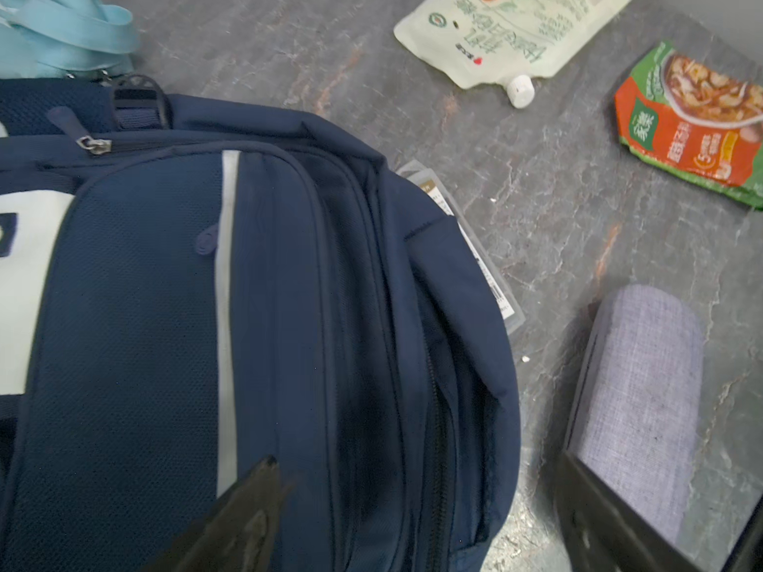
Q: Quick one: fingertip distance to the light blue pouch?
A: About 37.7 cm.
